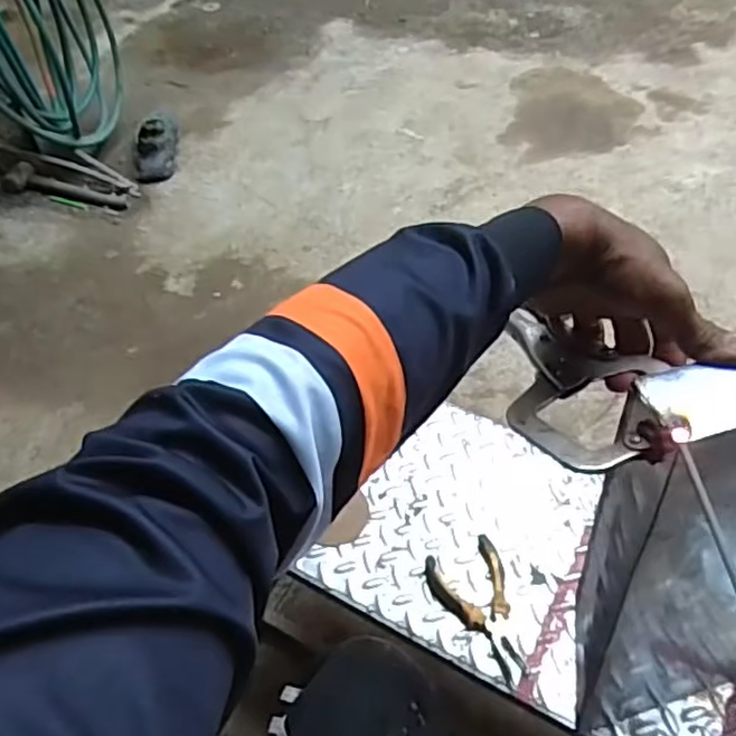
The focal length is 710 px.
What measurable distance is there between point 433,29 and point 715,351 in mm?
2195

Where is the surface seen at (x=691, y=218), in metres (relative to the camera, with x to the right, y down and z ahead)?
(0.749, -0.346, 1.649)

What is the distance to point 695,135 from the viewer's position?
5.935ft

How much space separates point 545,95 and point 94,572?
204.0 centimetres

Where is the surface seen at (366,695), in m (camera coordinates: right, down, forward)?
(-0.001, 0.219, 0.478)

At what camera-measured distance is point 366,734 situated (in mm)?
464

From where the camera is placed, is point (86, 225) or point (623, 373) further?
point (86, 225)

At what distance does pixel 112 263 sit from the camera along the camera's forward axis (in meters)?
1.630

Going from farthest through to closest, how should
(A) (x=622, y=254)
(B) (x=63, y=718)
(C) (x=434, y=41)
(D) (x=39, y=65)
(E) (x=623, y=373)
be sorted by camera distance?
(C) (x=434, y=41) → (D) (x=39, y=65) → (E) (x=623, y=373) → (A) (x=622, y=254) → (B) (x=63, y=718)

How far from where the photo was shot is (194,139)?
195.8 centimetres

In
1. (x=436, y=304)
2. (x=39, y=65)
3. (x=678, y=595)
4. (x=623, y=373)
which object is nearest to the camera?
(x=436, y=304)

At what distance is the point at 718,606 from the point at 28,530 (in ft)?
2.449

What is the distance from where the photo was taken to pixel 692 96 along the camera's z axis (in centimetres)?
193.7

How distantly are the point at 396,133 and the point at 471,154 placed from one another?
217mm

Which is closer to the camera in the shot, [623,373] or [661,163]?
[623,373]

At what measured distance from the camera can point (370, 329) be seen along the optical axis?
28.9 centimetres

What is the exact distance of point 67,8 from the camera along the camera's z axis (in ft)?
6.206

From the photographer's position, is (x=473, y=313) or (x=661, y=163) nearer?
(x=473, y=313)

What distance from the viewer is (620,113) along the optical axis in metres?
1.903

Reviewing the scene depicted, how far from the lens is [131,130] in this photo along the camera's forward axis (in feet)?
6.448

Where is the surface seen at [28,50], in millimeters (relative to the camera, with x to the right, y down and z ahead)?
(-898, -839, 1885)

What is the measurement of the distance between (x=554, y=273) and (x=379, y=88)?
6.044ft

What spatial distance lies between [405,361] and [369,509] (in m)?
0.576
